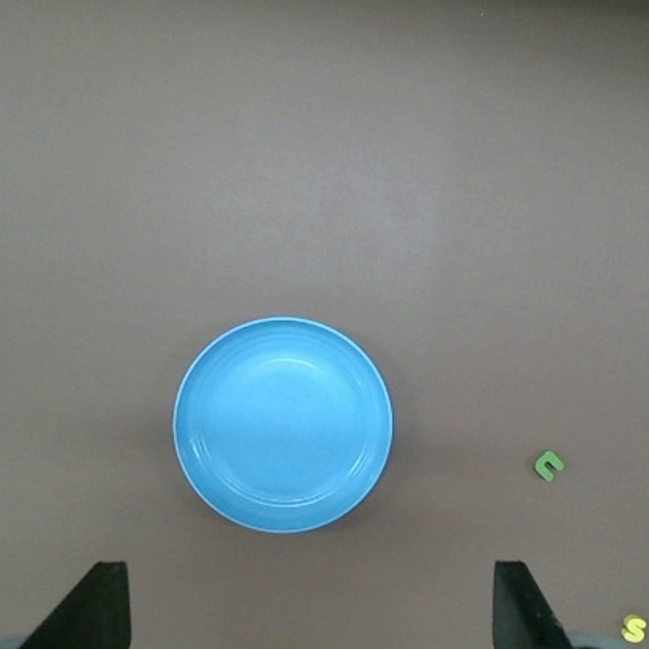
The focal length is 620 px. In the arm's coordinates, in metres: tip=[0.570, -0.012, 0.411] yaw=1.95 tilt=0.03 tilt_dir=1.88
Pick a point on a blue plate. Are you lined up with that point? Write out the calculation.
Blue plate: at (281, 423)
Going straight down, the gripper lands at: (327, 367)
Offset right in the image ≈ -0.045 m
Offset up in the image ≈ -0.051 m
Image right, in the arm's axes = (cos(yaw), sin(yaw)) = (cos(1.95), sin(1.95)) = (-0.370, 0.929)
Image up, in the arm's axes = (-sin(yaw), cos(yaw)) = (-0.929, -0.370)
Move = offset right × image right + offset up × image up = -0.045 × (-0.370, 0.929) + (-0.051) × (-0.929, -0.370) = (0.064, -0.023) m
Goal = tip + move = (0.570, -0.012) + (0.064, -0.023) = (0.634, -0.035) m
Length of the move = √(0.064² + (-0.023)²) = 0.068 m
Lined up (within 0.02 m)? 0.068 ≥ 0.02, so no
